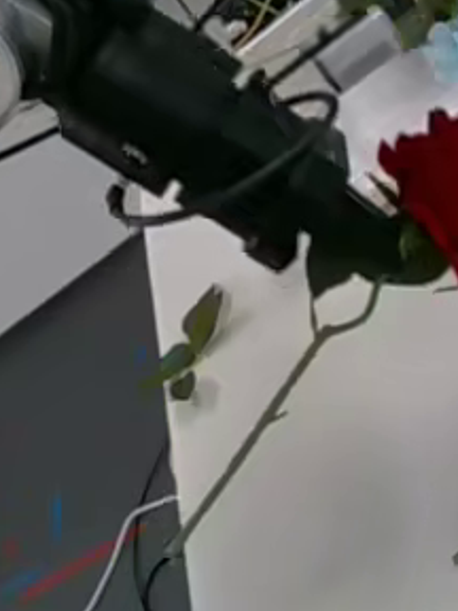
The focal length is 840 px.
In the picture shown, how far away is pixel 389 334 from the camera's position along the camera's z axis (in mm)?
650

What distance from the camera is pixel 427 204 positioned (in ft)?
1.326

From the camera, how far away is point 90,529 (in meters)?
2.006

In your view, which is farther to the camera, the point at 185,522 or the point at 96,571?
the point at 96,571

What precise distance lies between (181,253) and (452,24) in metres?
0.367

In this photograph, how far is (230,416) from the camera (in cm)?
70.1

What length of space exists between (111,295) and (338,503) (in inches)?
86.43

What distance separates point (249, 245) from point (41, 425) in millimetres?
2141

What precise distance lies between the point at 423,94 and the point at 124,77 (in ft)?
1.574

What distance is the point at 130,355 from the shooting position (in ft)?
7.912

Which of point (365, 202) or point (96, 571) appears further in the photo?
point (96, 571)

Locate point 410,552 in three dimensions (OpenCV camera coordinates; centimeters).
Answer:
(10.4, 14.3, 51.9)

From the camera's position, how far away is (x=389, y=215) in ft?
1.395

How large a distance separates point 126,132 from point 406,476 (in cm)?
28.9

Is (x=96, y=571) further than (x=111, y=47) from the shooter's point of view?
Yes

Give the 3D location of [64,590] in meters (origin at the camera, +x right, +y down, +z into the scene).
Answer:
(-0.374, 0.642, 1.919)

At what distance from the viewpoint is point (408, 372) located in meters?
0.612

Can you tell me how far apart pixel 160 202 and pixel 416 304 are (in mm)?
491

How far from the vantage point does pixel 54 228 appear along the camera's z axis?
281.3 centimetres

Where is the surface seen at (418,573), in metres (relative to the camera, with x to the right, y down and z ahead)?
(0.106, 0.151, 0.508)

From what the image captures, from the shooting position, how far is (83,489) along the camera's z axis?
83.97 inches

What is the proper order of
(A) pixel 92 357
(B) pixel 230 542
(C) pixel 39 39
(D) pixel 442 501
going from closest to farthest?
1. (C) pixel 39 39
2. (D) pixel 442 501
3. (B) pixel 230 542
4. (A) pixel 92 357

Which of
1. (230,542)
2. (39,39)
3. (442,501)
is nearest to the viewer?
(39,39)
